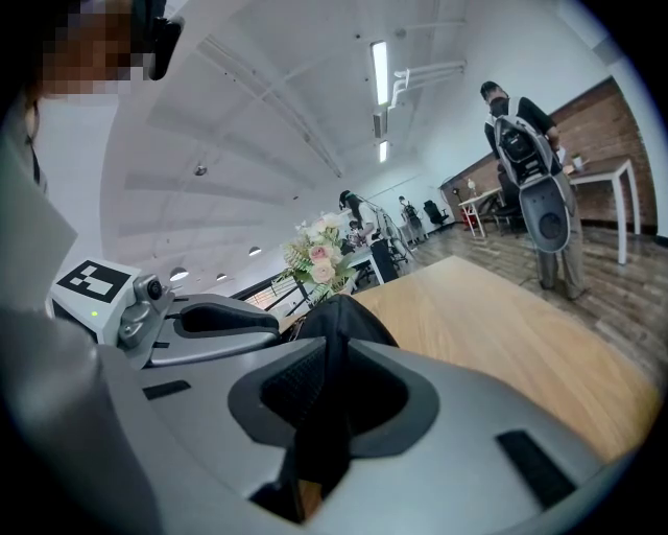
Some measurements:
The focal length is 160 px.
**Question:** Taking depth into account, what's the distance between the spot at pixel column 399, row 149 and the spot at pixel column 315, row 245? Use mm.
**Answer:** Best guess: 5955 mm.

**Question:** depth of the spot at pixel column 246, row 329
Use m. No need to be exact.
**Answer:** 0.11 m.

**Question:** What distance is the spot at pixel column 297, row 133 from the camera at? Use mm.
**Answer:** About 2569 mm.

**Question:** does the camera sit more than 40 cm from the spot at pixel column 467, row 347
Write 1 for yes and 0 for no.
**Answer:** 0

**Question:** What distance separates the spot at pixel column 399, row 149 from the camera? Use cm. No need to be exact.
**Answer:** That's 438 cm.

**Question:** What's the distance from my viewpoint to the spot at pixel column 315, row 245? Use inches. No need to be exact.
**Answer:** Approximately 11 in.

